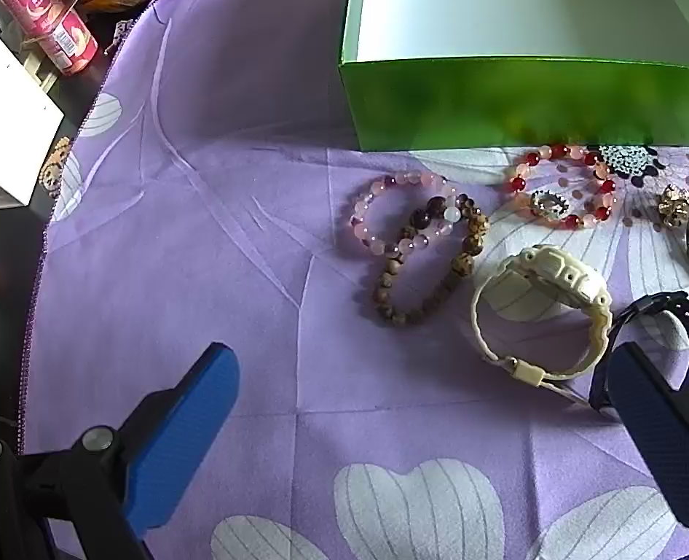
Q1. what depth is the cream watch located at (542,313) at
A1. 20.8 cm

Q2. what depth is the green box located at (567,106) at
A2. 19.9 cm

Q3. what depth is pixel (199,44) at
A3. 32.7 cm

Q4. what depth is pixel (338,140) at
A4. 26.3 cm

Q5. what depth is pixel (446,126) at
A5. 22.6 cm

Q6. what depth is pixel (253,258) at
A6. 25.0 cm

